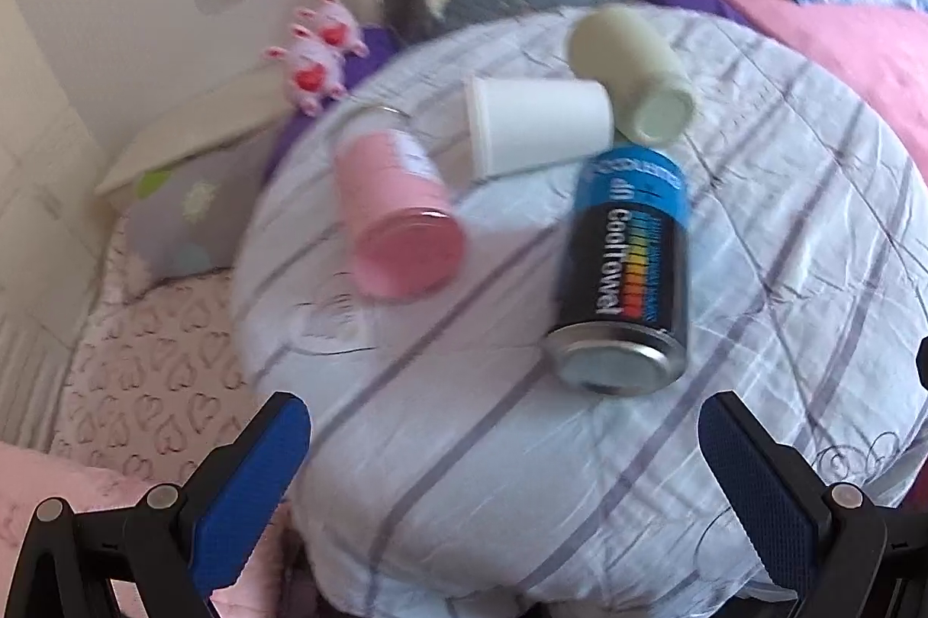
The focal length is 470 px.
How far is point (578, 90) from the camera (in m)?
0.292
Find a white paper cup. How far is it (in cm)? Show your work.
Pixel: (526, 125)
Edges: (536, 79), (545, 165)
Size in pixels = √((545 - 536)² + (165 - 79)²) = 86 px
Physical size ≈ 5.7 cm
Depth = focal length · physical size / size in pixels = 470 · 5.7 / 86 = 31.2 cm
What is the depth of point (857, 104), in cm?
31.4
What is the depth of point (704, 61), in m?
0.383
